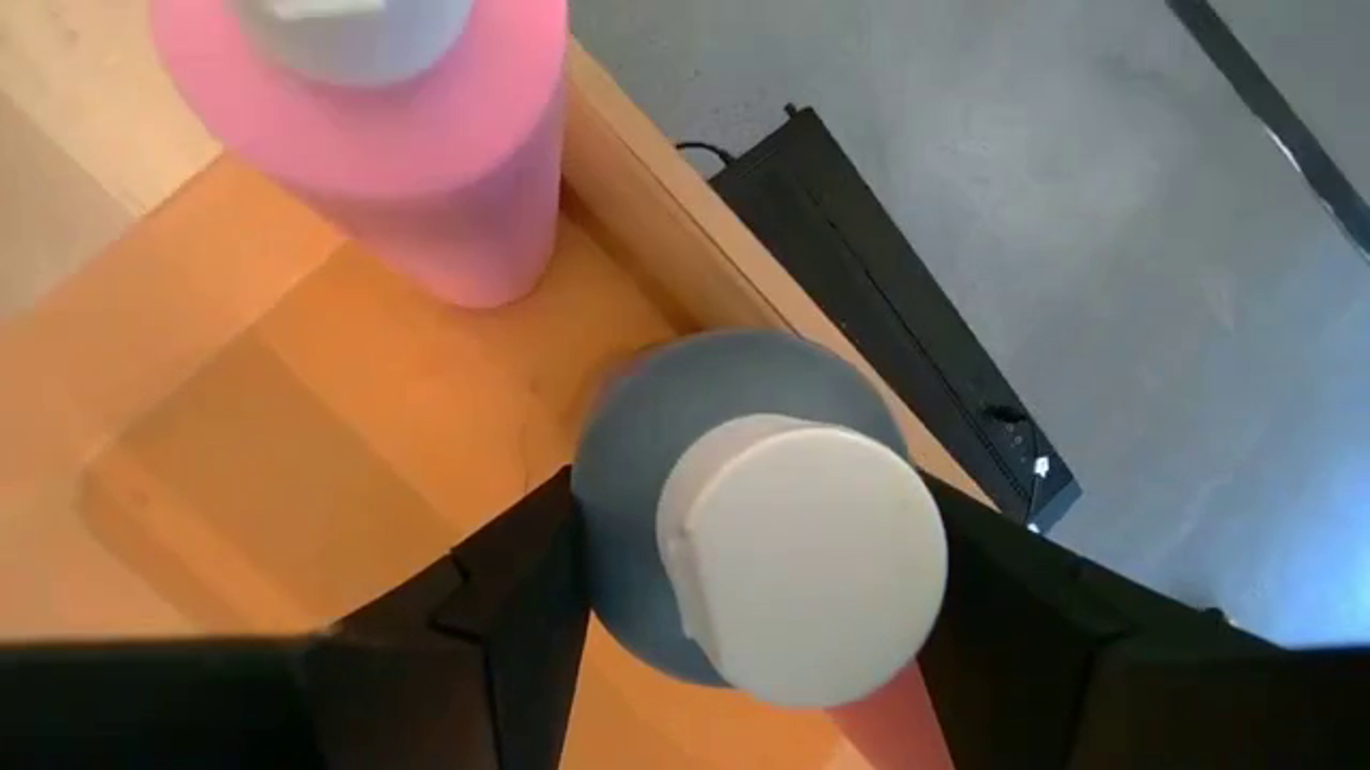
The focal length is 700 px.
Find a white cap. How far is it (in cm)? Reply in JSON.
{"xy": [801, 537], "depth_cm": 6.7}
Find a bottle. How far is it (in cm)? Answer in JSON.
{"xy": [388, 99], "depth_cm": 8.1}
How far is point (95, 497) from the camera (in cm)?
19.9
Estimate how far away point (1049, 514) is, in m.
0.633
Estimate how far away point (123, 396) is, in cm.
20.0
